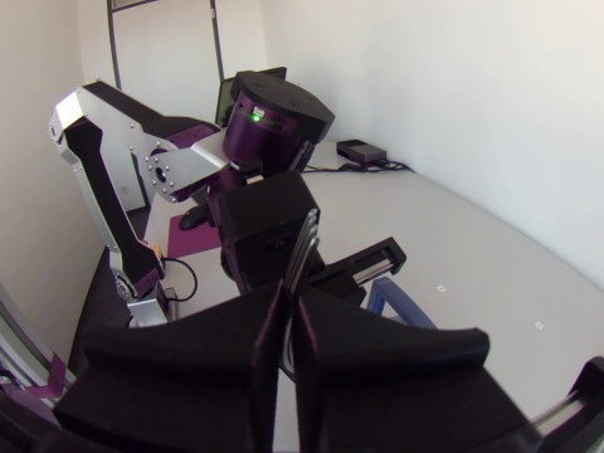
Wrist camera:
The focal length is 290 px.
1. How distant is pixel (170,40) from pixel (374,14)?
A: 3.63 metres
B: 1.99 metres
B: 1.99 metres
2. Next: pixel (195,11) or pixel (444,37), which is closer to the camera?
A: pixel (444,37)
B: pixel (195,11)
A: pixel (444,37)
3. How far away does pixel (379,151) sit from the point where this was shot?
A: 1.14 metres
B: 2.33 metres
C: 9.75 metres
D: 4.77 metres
A: 1.14 metres
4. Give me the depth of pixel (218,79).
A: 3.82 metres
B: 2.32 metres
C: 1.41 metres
B: 2.32 metres
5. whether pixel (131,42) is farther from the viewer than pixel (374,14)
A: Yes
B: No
A: Yes
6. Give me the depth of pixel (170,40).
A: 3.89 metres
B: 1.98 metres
B: 1.98 metres
